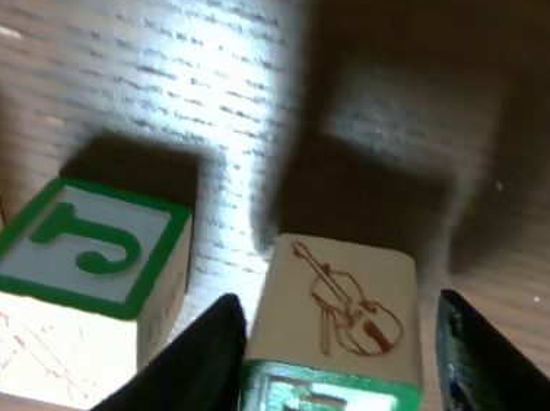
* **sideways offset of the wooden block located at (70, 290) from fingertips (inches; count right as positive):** -1.7
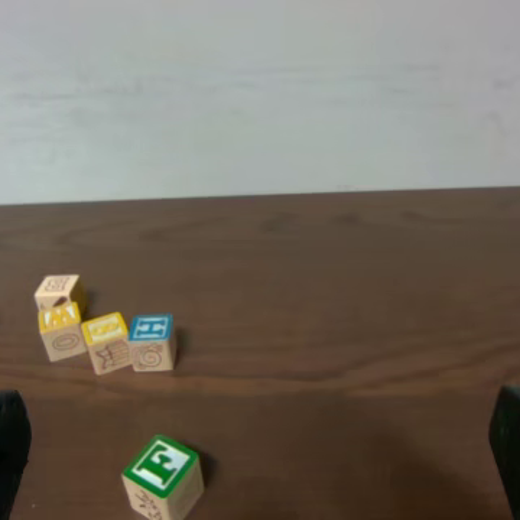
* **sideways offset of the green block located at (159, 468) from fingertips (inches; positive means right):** -1.9
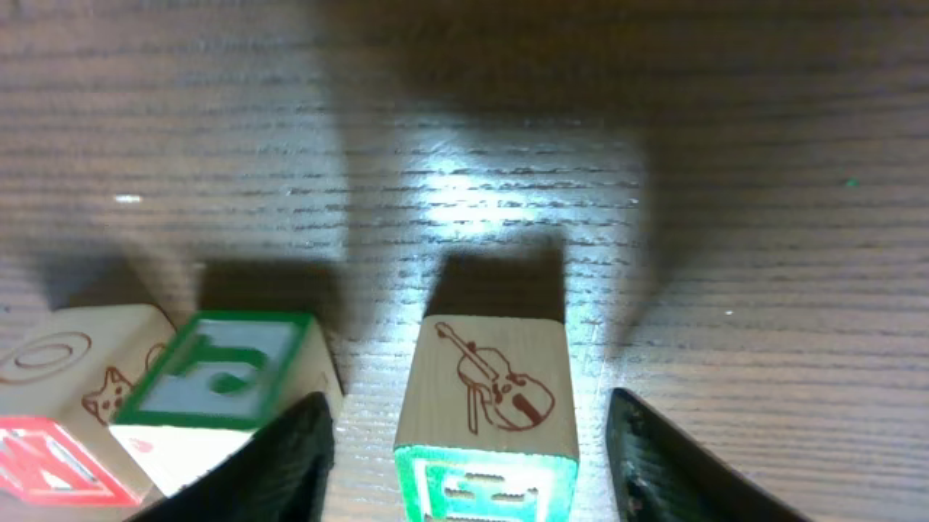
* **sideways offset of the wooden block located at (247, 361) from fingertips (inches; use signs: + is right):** -1.6
